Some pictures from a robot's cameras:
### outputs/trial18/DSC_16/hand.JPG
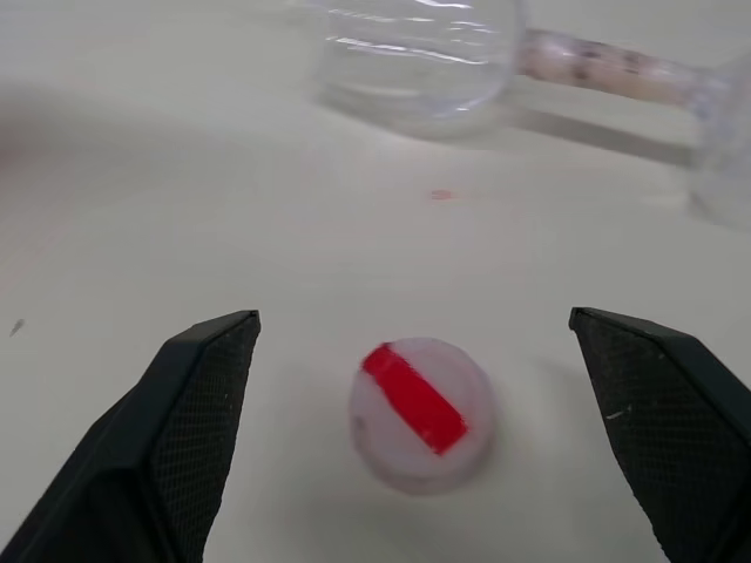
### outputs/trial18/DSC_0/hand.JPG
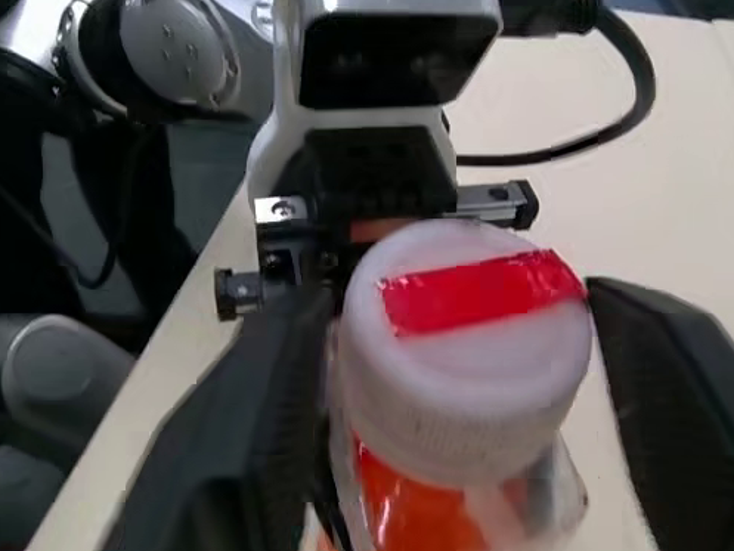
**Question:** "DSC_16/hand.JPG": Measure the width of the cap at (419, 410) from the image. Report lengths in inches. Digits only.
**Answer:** 1.4

